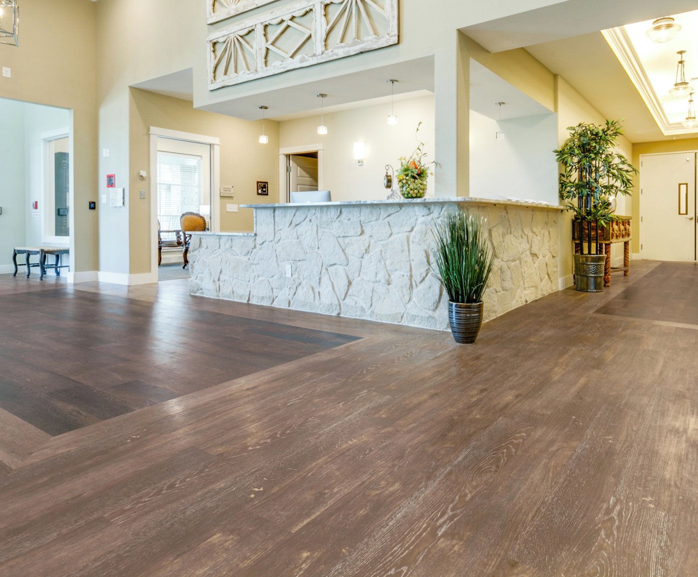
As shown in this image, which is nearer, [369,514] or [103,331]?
[369,514]

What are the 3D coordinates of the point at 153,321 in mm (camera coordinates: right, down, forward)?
(-1574, 265, 4047)

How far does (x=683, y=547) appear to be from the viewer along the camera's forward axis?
117 centimetres

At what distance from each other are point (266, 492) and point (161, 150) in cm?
952

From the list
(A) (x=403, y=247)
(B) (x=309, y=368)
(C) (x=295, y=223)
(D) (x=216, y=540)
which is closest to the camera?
(D) (x=216, y=540)

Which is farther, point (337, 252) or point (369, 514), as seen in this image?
point (337, 252)

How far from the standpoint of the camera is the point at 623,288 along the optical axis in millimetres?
6027

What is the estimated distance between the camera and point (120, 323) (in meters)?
3.95

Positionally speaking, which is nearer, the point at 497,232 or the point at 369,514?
the point at 369,514

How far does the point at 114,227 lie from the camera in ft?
22.3

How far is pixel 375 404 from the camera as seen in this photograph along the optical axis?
214 centimetres

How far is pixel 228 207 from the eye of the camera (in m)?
7.92

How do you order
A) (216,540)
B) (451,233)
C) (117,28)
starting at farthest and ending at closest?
(117,28) > (451,233) > (216,540)

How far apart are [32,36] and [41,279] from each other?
3170 mm

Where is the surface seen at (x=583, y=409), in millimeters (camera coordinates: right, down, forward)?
(968, 499, 2076)

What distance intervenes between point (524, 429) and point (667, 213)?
34.5ft

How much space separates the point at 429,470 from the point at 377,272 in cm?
258

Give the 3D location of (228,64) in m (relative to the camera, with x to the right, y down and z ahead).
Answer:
(-1.25, -2.32, 5.19)

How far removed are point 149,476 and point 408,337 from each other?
7.24ft

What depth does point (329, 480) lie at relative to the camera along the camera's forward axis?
4.90ft

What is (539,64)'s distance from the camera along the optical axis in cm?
539

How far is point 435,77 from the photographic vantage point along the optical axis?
3773 mm

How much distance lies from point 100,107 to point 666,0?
6.64m
